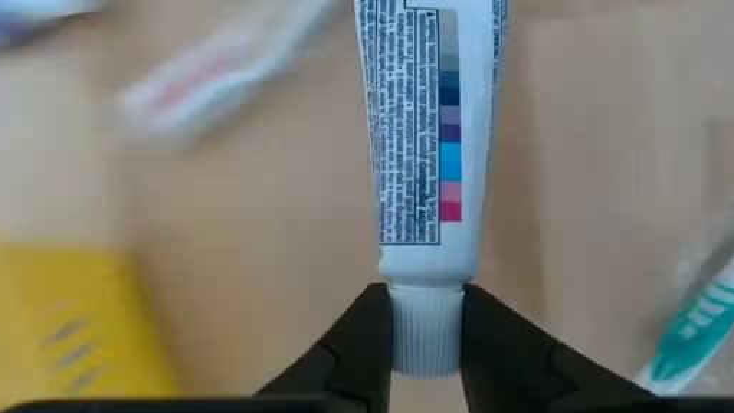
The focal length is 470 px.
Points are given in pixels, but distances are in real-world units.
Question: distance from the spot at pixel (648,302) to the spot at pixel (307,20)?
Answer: Looks like 13.1 centimeters.

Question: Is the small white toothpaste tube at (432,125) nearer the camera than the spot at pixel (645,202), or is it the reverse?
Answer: Going with the small white toothpaste tube at (432,125).

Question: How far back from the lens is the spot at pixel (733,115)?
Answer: 12.4 centimeters.

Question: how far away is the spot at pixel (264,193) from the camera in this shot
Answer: 15.0 centimeters.

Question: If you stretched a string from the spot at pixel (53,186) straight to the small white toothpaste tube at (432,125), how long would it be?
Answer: 14.0 centimeters

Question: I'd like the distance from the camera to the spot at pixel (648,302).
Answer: I'd estimate 13.0 centimeters.

